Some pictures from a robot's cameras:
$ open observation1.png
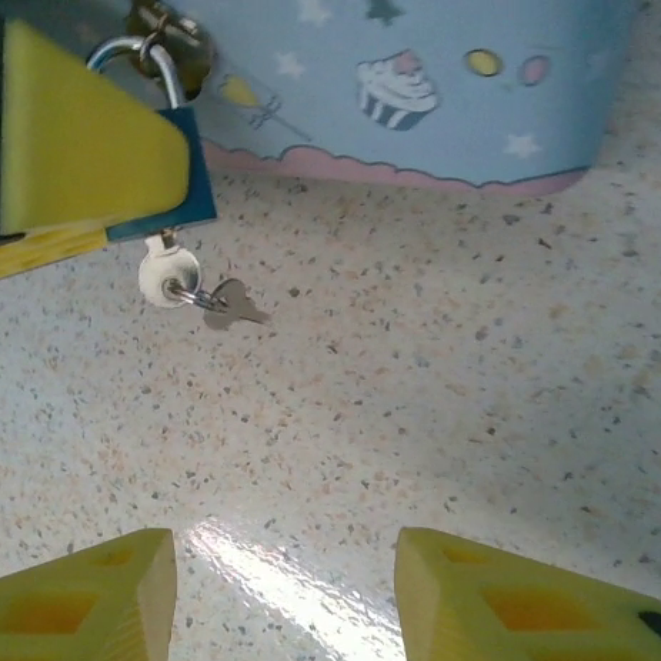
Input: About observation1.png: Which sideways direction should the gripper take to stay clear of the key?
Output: right
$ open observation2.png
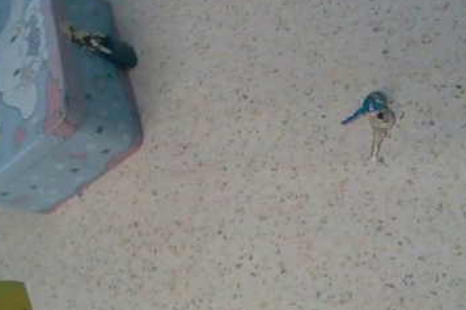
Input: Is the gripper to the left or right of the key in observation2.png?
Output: left
